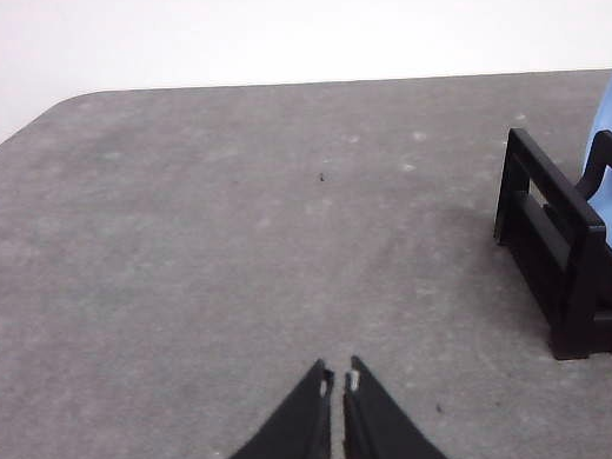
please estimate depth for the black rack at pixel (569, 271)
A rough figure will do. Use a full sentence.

The camera sees the black rack at pixel (569, 271) at a depth of 25 cm.

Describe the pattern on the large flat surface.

Mottled, with faint lighter patches

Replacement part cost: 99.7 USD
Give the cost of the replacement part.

99.7 USD

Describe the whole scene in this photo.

A mostly empty grey surface with a mottled look fills the view, with a plain white background behind it. A black rack-like frame stands at the right edge, with something light blue partly visible beside it. The dark tips of a gripper show at the bottom.

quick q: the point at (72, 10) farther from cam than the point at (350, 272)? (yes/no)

yes

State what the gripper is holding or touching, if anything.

The gripper isn't holding or touching anything.

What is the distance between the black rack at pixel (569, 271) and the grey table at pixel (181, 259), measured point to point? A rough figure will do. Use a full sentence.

distance from the black rack at pixel (569, 271) to the grey table at pixel (181, 259) is roughly 25 cm

